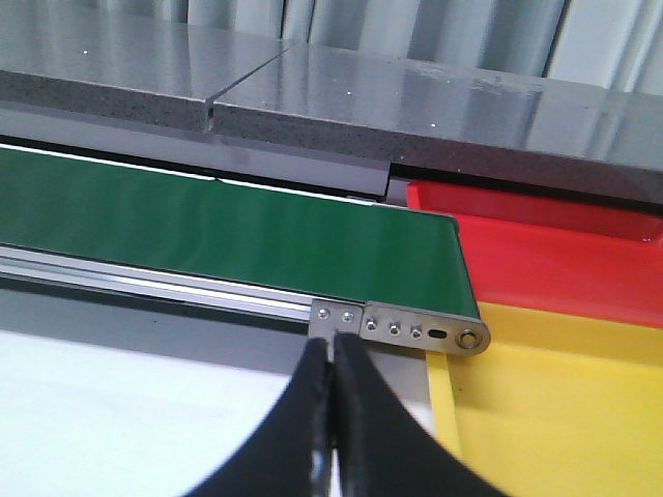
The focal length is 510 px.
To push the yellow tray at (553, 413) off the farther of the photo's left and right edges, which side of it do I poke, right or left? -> Right.
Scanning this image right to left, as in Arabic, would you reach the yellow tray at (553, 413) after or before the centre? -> Before.
